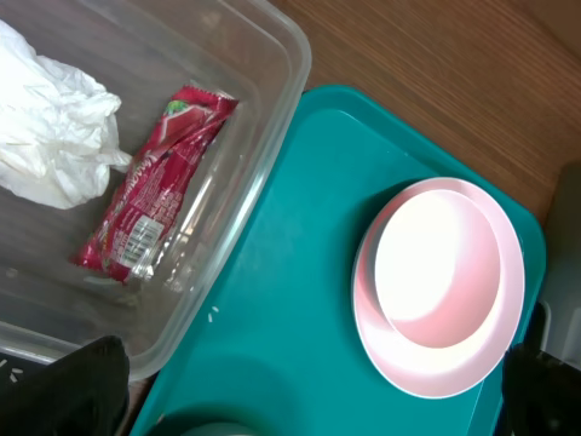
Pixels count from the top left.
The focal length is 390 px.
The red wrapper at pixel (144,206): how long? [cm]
about 13.3 centimetres
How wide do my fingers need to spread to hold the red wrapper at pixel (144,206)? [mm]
about 37 millimetres
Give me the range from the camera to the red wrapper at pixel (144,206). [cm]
about 24.3 centimetres
